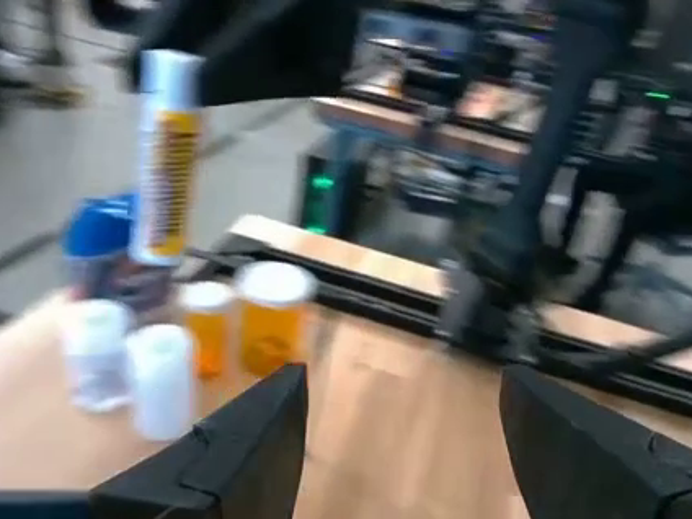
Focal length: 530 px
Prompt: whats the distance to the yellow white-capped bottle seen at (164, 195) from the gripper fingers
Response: ~12 centimetres

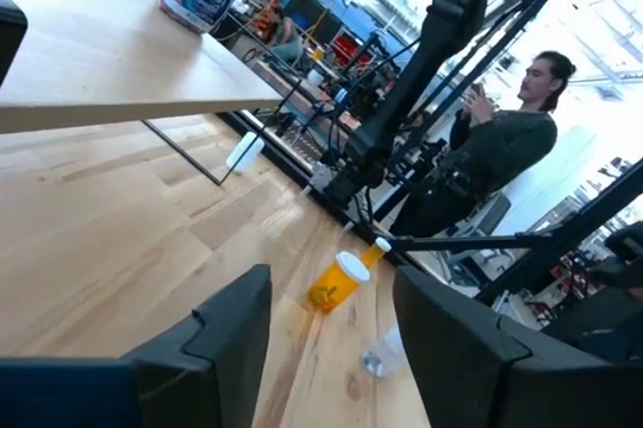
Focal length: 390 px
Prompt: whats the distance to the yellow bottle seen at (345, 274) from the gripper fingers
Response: ~33 centimetres

